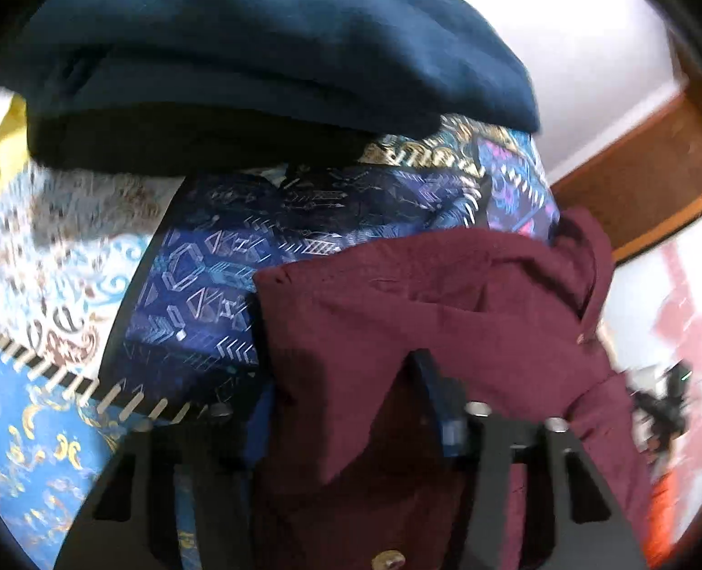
maroon button shirt in frame: yes
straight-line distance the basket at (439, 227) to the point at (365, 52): no basket in this image
the point at (546, 327) camera distance: 13.4 centimetres
blue patterned bedsheet in view: yes
